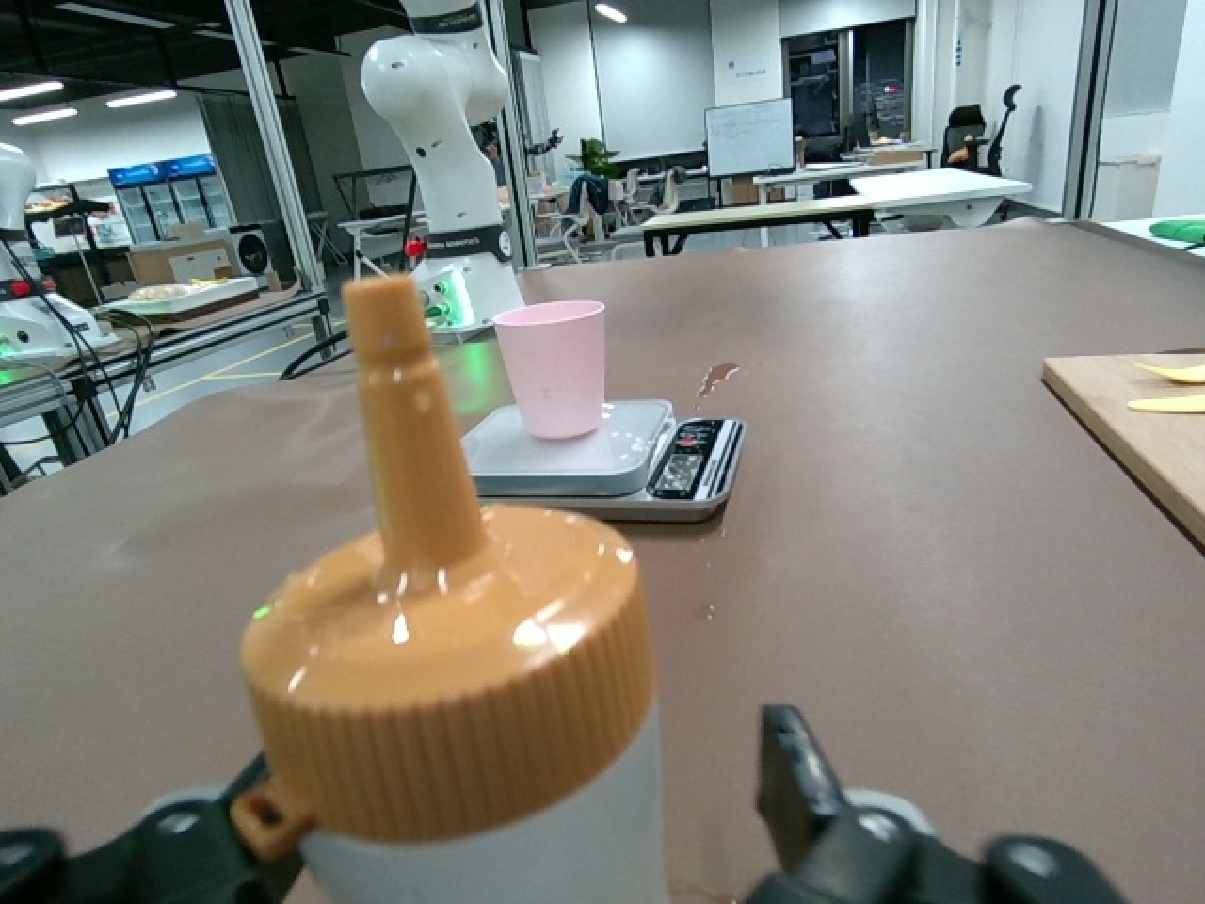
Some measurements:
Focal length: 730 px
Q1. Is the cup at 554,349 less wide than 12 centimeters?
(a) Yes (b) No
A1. a

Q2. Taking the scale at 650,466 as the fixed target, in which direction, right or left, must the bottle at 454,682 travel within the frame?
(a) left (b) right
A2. b

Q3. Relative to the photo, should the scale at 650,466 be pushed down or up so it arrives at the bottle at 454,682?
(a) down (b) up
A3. a

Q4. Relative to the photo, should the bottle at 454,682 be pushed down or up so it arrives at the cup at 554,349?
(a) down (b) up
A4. b

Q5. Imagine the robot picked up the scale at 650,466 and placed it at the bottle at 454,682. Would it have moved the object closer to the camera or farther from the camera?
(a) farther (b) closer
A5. b

